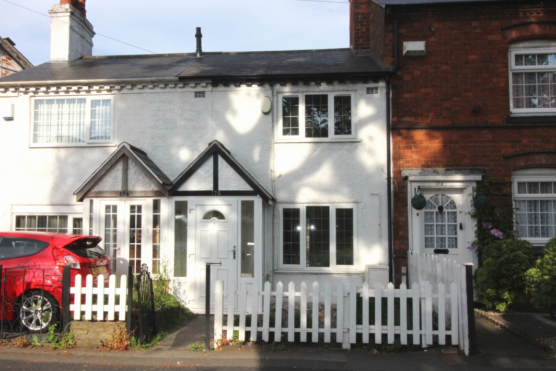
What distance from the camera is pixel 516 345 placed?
24.7ft

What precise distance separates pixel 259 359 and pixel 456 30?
8741mm

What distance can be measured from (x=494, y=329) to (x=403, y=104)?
206 inches

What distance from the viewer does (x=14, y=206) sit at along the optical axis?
11.5m

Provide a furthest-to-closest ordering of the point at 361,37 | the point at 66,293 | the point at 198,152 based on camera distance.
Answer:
the point at 361,37 > the point at 198,152 > the point at 66,293

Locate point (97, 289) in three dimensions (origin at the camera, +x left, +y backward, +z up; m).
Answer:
(2.83, -7.24, -1.63)

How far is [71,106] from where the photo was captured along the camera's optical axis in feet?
38.6

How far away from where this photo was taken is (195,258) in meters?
10.2

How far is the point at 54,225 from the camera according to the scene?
11.4 metres

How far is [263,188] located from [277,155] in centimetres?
130

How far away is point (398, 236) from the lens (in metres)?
10.8

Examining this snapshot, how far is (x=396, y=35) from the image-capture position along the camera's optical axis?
1124 cm

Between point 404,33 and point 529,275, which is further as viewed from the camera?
point 404,33

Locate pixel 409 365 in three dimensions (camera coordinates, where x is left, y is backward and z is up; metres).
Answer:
(-1.79, -6.48, -2.45)

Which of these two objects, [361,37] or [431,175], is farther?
[361,37]

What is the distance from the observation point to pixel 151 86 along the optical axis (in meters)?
11.6

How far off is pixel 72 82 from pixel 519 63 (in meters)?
10.6

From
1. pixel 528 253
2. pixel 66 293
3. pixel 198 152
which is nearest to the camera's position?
pixel 66 293

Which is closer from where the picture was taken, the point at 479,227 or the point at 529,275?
the point at 529,275

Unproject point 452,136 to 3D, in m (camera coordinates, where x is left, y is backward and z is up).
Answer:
(-3.95, -11.00, 1.10)

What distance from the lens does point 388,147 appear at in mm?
11097

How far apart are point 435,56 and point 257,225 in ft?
18.7

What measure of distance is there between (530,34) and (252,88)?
638cm
